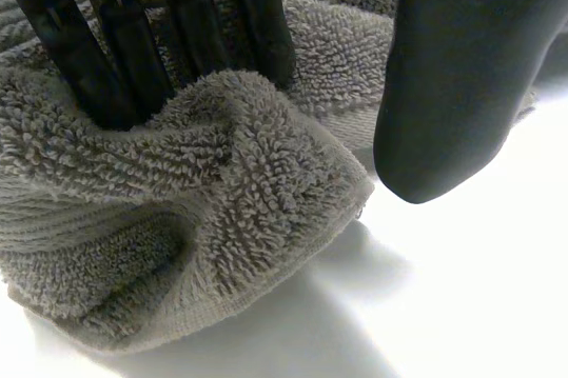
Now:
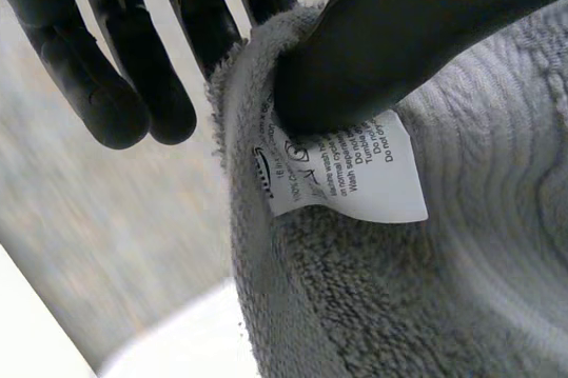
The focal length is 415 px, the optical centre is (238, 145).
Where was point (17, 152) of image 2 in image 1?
out of view
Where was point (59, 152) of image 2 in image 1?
out of view
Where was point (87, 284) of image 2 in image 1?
out of view
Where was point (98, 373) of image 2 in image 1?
out of view
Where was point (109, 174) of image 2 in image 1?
out of view
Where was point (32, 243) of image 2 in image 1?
out of view
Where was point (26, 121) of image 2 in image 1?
out of view
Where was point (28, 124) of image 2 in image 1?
out of view
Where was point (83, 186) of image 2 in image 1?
out of view
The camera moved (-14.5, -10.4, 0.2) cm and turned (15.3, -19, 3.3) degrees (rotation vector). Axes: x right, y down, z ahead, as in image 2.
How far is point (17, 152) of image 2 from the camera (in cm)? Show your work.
Match in image 1: out of view, so can't triangulate
Estimated depth ≈ 57.7 cm
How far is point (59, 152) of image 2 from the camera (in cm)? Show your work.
Match in image 1: out of view, so can't triangulate
Estimated depth ≈ 58.7 cm
